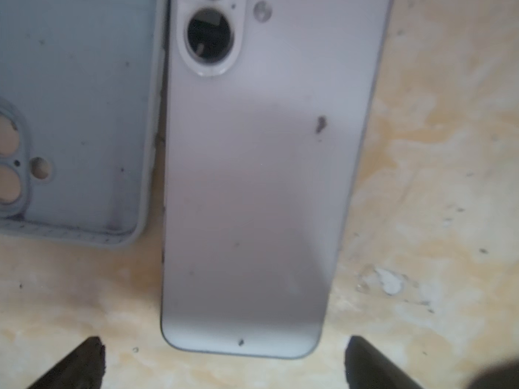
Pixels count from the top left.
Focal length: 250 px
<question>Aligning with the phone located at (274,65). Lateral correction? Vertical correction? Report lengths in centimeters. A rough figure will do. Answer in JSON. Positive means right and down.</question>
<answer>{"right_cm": 2, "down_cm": -9}</answer>
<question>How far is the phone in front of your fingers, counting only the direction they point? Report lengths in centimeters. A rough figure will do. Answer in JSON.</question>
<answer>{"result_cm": 3}</answer>
